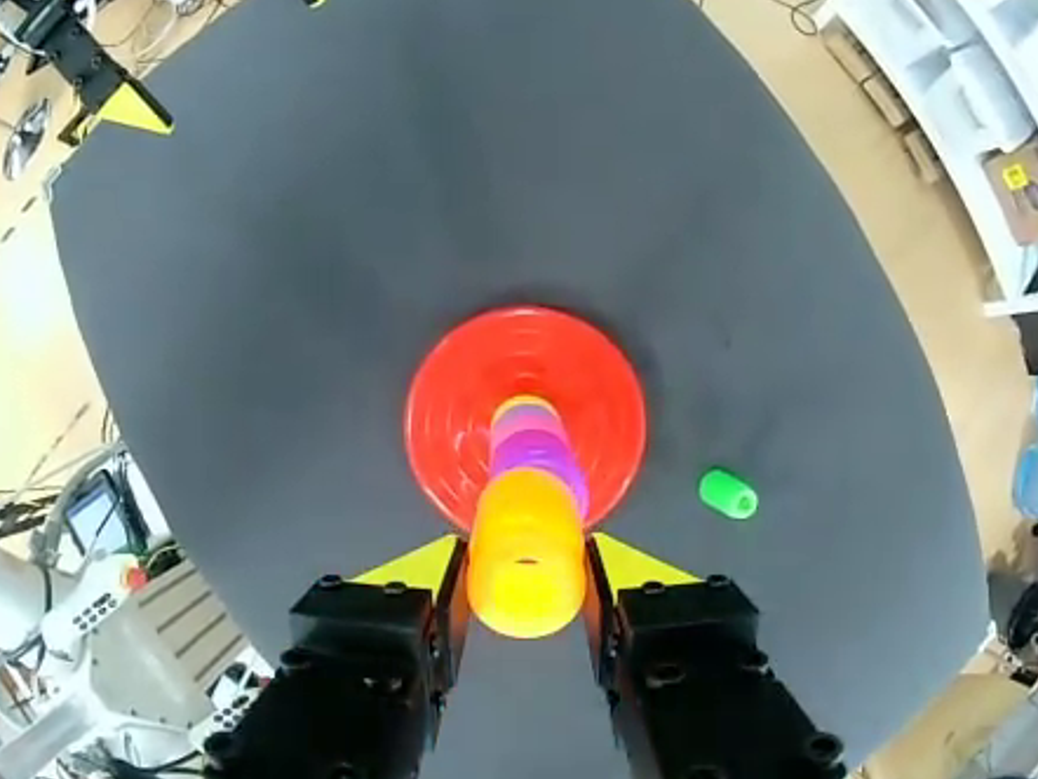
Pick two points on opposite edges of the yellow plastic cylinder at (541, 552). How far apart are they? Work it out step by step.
Physical size: about 2.6 cm
Edges: (470, 552), (583, 552)
Size in the image = 583 - 470 = 113 px
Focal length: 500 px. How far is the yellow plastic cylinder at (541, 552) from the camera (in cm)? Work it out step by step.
Distance = focal length * physical size / size in the image = 500 * 2.6 / 113 = 11.5 cm
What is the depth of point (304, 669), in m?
0.065
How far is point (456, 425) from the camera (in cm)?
33.5
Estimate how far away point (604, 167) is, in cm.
36.6
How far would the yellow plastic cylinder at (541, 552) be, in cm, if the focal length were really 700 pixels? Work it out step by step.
Distance = focal length * physical size / size in the image = 700 * 2.6 / 113 = 16.1 cm
